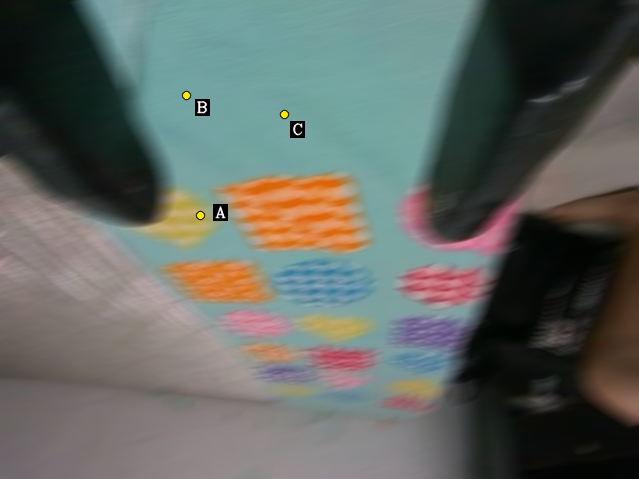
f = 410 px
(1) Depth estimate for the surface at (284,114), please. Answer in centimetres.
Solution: 32.3 centimetres
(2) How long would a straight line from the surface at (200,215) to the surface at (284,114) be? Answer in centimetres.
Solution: 19.3 centimetres
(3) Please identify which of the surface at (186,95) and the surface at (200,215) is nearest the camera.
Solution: The surface at (186,95)
